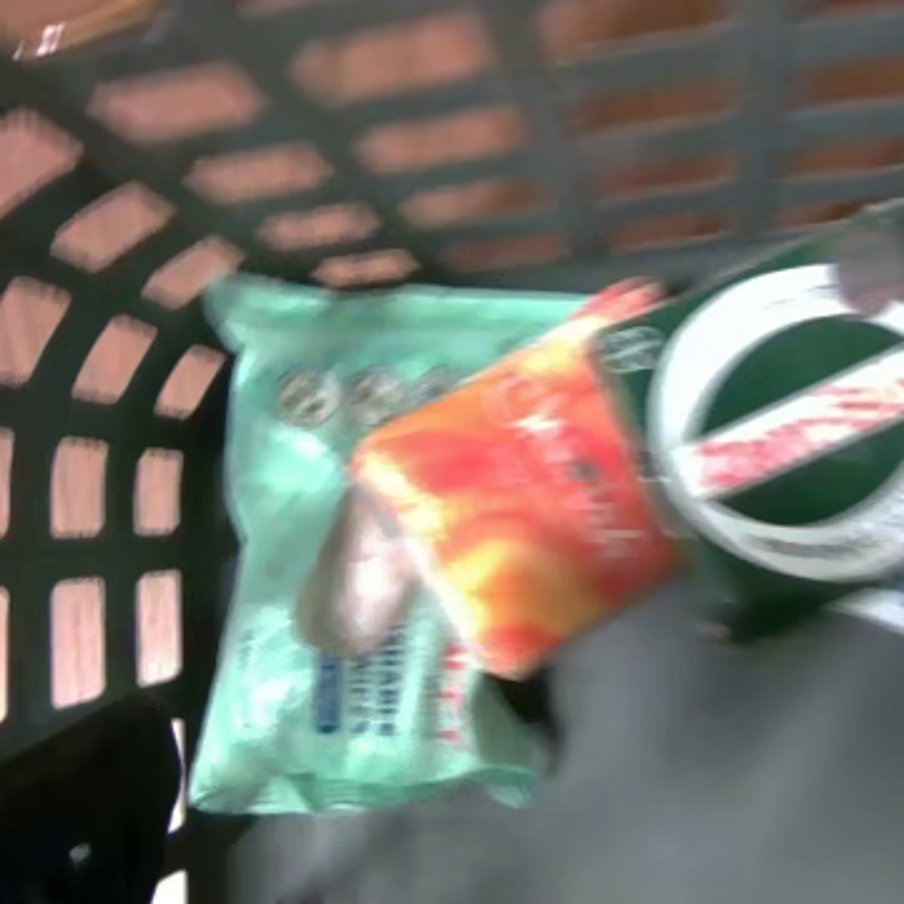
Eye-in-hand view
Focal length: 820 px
Would light from a torch held at the orange packet seen at (498,473) have to travel left or right across the picture to reach the green packet seen at (337,731)? Left.
If I poke the left side of the green packet seen at (337,731), as seen in the image, does it move closer to the orange packet seen at (498,473)? Yes.
